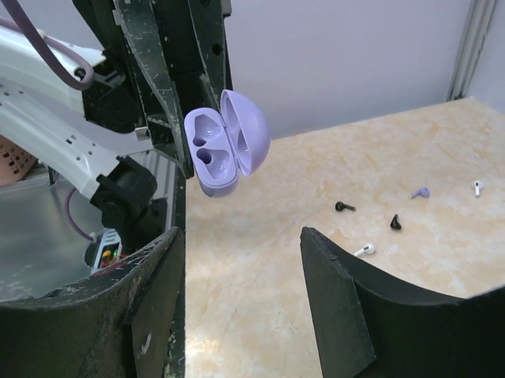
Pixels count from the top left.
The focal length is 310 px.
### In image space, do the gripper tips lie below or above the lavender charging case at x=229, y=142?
below

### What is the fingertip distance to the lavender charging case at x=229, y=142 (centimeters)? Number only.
4.8

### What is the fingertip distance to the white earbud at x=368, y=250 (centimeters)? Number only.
34.6

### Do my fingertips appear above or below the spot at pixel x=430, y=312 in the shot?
above

